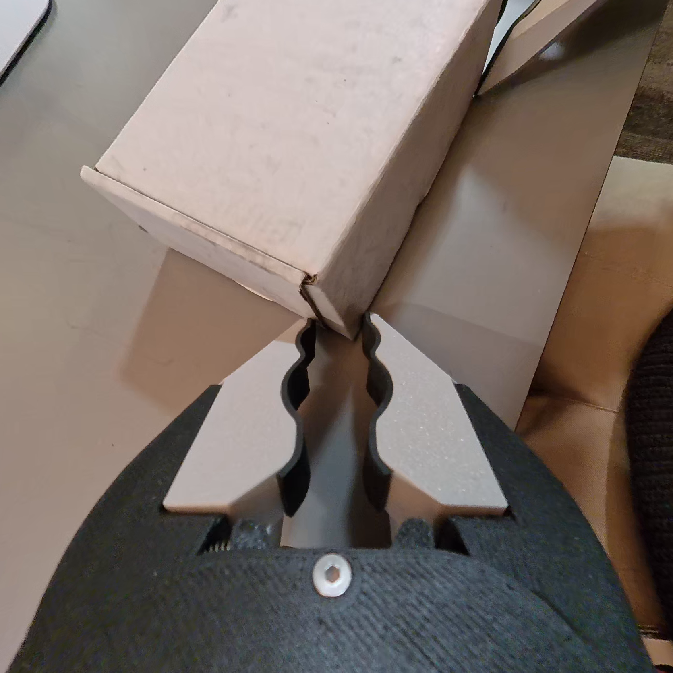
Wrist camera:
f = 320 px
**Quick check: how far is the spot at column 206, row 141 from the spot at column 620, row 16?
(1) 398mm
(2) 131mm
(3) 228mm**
3

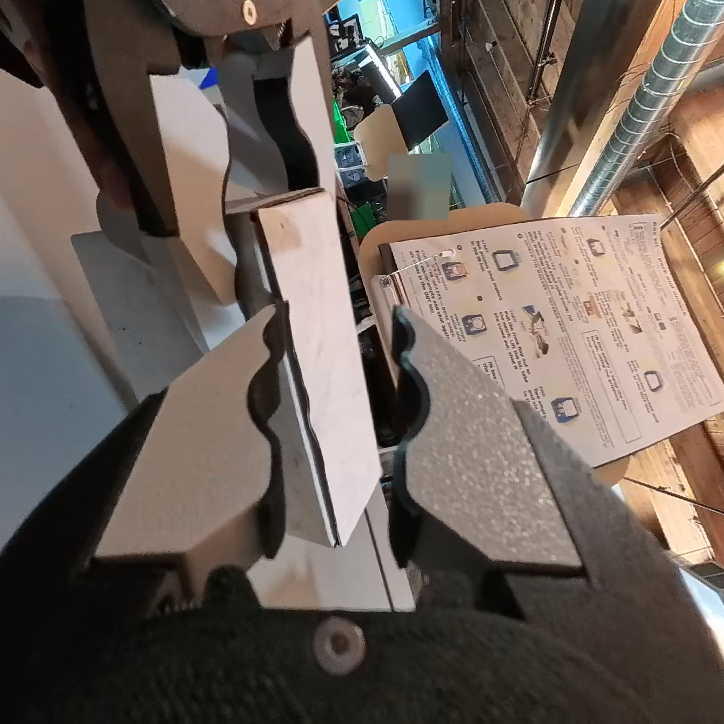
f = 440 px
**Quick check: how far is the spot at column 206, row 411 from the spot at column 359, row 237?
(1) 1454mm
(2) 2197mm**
2

